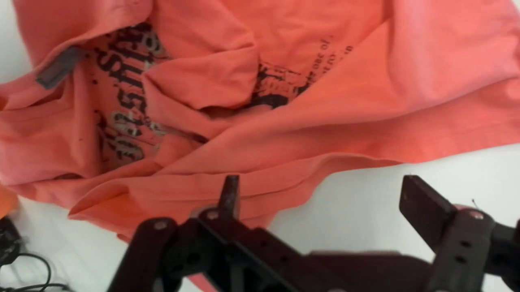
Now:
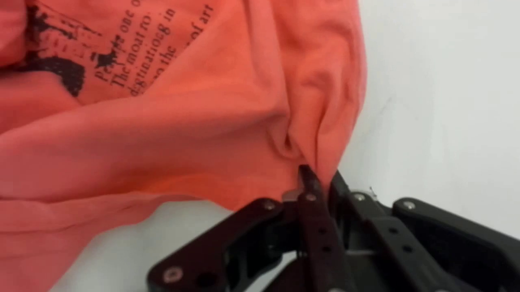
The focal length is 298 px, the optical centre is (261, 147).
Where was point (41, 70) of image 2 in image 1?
[259, 104]
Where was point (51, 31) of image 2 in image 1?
[268, 78]
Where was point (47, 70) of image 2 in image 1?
[263, 103]
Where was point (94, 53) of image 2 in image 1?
[295, 87]
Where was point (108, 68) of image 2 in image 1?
[303, 95]
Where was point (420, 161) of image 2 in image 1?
out of view
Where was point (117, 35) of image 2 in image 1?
[310, 72]
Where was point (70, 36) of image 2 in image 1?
[280, 79]
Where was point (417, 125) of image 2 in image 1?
out of view
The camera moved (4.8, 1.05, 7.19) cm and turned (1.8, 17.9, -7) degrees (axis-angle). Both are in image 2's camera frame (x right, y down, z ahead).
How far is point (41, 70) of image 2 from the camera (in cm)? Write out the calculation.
Match in image 1: (259, 104)
Lens distortion: small
Without the rotation = (259, 104) rotated by (-1.8, -17.9, 7) degrees = (168, 106)
Disparity in x = 168 - 41 = 127 px
Pixels from centre = 168 - 261 = -93 px
Depth = (focal length * move right - pixels from centre * move ahead) / disparity = (298 * 4.8 - (-93) * 7.19) / 127 = (1430.4 - (-668.67)) / 127 = 2099.07 / 127 = 16.5 cm
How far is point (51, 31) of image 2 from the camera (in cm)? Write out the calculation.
Match in image 1: (268, 78)
Lens distortion: small
Without the rotation = (268, 78) rotated by (-1.8, -17.9, 7) degrees = (181, 81)
Disparity in x = 181 - 51 = 130 px
Pixels from centre = 181 - 261 = -80 px
Depth = (focal length * move right - pixels from centre * move ahead) / disparity = (298 * 4.8 - (-80) * 7.19) / 130 = (1430.4 - (-575.2)) / 130 = 2005.6 / 130 = 15.4 cm
